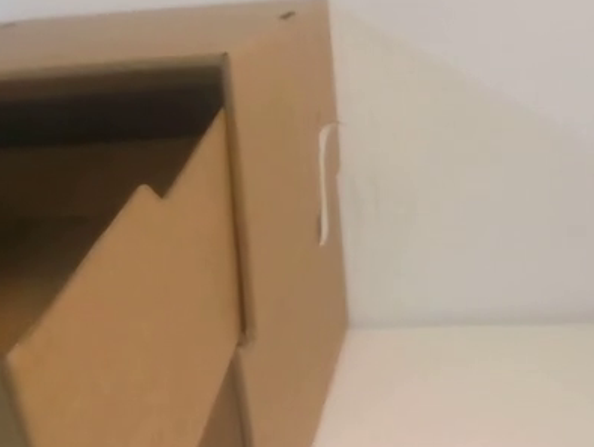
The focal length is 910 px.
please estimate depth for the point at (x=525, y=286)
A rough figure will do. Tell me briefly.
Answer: Estimated at 76 centimetres.
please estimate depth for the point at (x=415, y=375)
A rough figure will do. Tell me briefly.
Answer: Estimated at 70 centimetres.
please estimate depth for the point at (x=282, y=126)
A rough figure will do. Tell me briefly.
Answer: Estimated at 52 centimetres.
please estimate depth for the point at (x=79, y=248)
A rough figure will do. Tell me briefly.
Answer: Estimated at 54 centimetres.
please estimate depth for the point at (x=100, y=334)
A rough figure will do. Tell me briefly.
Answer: Estimated at 28 centimetres.
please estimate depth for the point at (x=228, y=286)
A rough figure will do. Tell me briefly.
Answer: Estimated at 42 centimetres.
